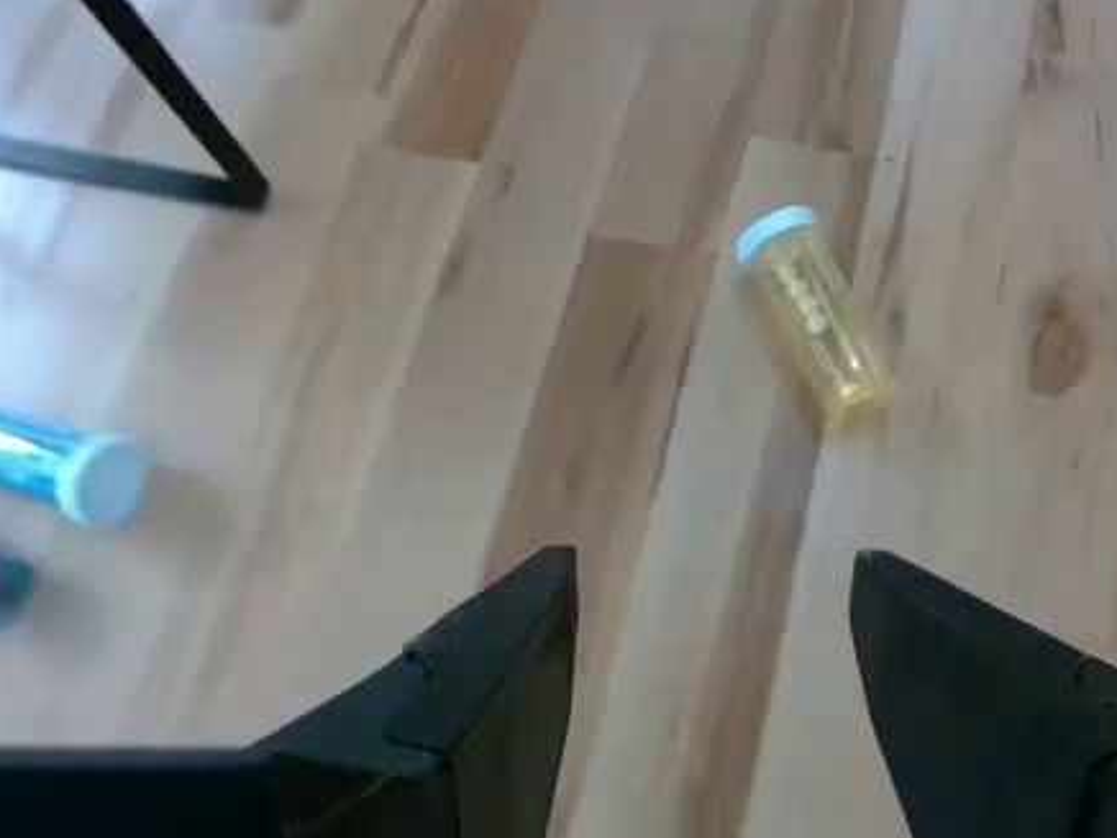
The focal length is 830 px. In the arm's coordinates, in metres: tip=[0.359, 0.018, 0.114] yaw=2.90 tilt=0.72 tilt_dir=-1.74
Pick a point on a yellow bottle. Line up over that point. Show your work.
Yellow bottle: pixel (815, 324)
Spot straight below the gripper: (722, 678)
Error right in the image ≈ 0.031 m
Error up in the image ≈ 0.101 m
Image right, in the arm's axes = (cos(yaw), sin(yaw)) = (cos(2.90), sin(2.90)) = (-0.971, 0.239)
Image up, in the arm's axes = (-sin(yaw), cos(yaw)) = (-0.239, -0.971)
Move = error right × image right + error up × image up = 0.031 × (-0.971, 0.239) + 0.101 × (-0.239, -0.971) = (-0.054, -0.091) m
Goal = tip + move = (0.359, 0.018) + (-0.054, -0.091) = (0.305, -0.073) m
Distance to move = √((-0.054)² + (-0.091)²) = 0.106 m
Lined up before the move (within 0.02 m)? 0.106 ≥ 0.02, so no
